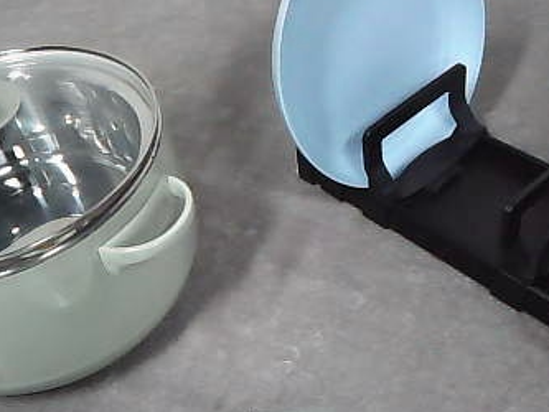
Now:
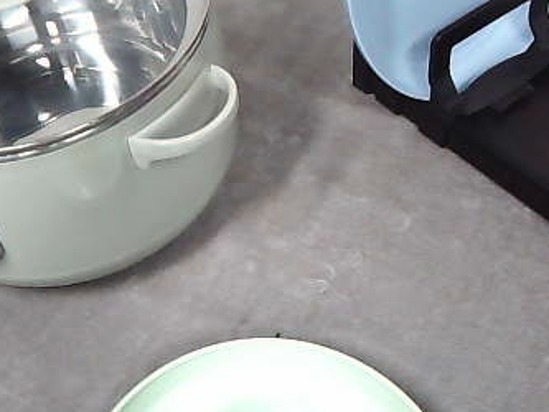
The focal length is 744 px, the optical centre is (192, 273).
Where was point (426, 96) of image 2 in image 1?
[364, 184]
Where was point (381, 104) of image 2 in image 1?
[327, 193]
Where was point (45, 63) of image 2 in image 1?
[14, 183]
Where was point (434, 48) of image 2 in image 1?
[366, 142]
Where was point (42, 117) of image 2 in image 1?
[14, 232]
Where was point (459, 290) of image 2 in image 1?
[413, 360]
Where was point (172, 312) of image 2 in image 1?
[150, 405]
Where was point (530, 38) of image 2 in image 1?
[453, 124]
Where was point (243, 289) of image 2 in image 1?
[215, 376]
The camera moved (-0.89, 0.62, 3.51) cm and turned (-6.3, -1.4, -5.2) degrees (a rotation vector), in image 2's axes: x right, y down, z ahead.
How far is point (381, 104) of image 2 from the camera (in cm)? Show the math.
Same point in image 1: (327, 193)
Lens distortion: small
Corrected for the turn = (327, 193) rotated by (6.3, 1.4, 5.2) degrees = (359, 122)
Disparity in x = 359 - 381 = -22 px
Pixels from centre = 359 - 192 = 167 px
Depth = (focal length · move right - pixels from centre · move ahead) / disparity = (744 · (-0.89) - 167 · 3.51) / (-22) = (-662.16 - 586.17) / (-22) = -1248.33 / (-22) = 56.7 cm
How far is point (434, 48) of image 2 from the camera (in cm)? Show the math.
Same point in image 1: (366, 142)
Lens distortion: small
Corrected for the turn = (366, 142) rotated by (6.3, 1.4, 5.2) degrees = (405, 73)
Disparity in x = 405 - 434 = -29 px
Pixels from centre = 405 - 192 = 213 px
Depth = (focal length · move right - pixels from centre · move ahead) / disparity = (744 · (-0.89) - 213 · 3.51) / (-29) = (-662.16 - 747.63) / (-29) = -1409.79 / (-29) = 48.6 cm
